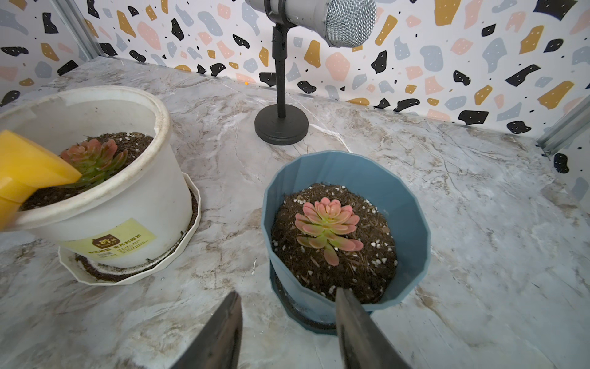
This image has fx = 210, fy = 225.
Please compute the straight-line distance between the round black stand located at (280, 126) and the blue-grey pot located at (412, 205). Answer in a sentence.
My estimate is 27.9 cm.

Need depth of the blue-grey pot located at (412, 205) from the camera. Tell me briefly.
Roughly 18.3 cm from the viewpoint.

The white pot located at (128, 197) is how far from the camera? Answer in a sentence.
It's 18.1 cm away.

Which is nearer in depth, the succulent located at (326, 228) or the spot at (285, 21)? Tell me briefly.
Should be the succulent located at (326, 228).

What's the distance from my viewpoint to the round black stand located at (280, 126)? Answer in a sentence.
I'd say 40.0 cm.

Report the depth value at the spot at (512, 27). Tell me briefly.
36.5 cm, roughly.

